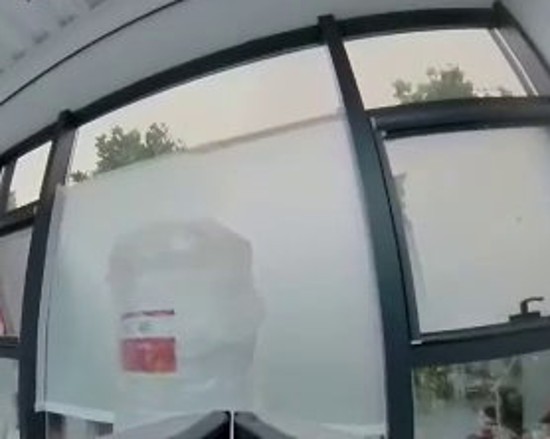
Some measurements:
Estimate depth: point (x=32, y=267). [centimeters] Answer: Approx. 128 cm.
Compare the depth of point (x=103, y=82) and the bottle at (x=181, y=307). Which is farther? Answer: Point (x=103, y=82).
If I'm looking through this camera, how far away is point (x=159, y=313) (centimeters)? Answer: Approx. 43 cm.
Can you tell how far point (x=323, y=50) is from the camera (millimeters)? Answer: Approx. 1439 mm.
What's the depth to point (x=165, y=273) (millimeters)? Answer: Approx. 450 mm.
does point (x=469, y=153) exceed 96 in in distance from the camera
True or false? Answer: False.
